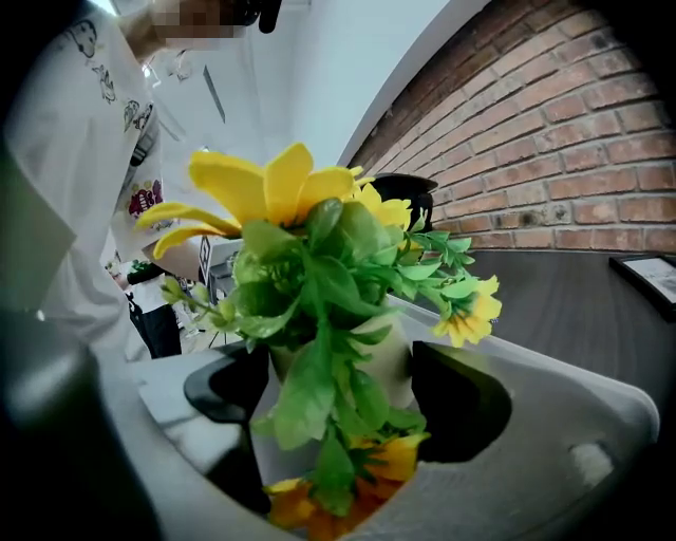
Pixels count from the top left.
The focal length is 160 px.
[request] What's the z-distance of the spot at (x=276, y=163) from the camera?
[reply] Roughly 6.0 centimeters from the viewpoint.
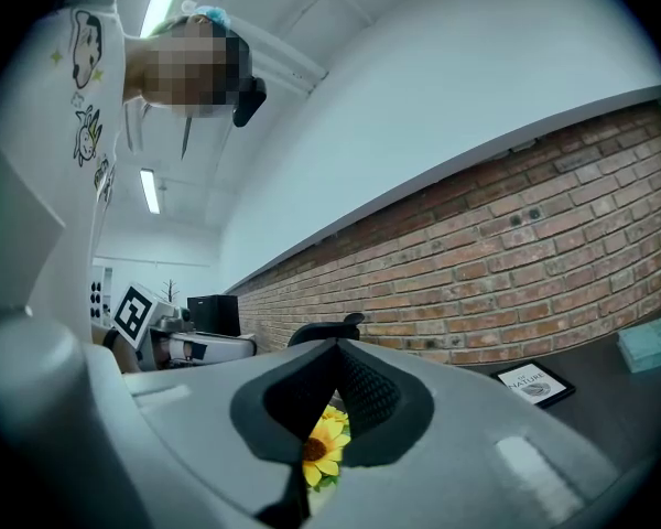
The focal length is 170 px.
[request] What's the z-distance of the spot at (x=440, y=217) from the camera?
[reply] Roughly 52.7 centimeters from the viewpoint.
